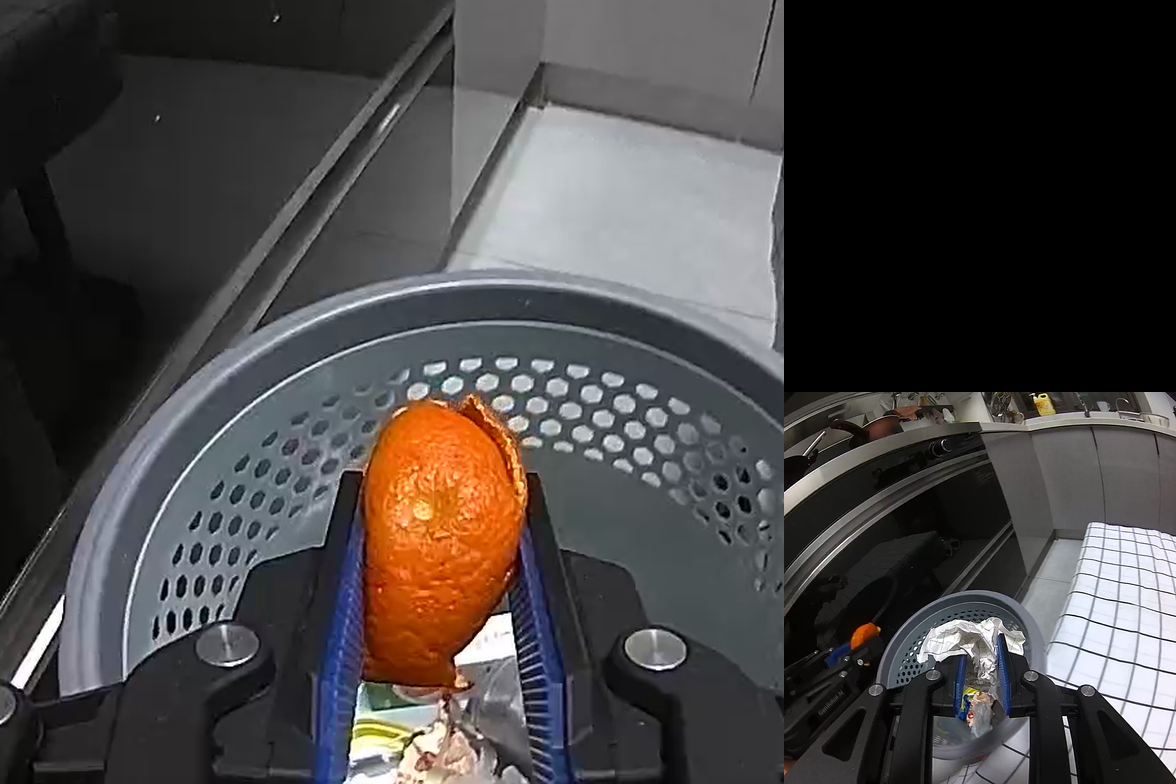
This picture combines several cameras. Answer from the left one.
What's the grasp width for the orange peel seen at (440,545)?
about 2.0 cm
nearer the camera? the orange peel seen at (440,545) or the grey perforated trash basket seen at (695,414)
the orange peel
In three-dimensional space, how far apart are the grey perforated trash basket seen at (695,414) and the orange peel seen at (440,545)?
about 22.1 cm
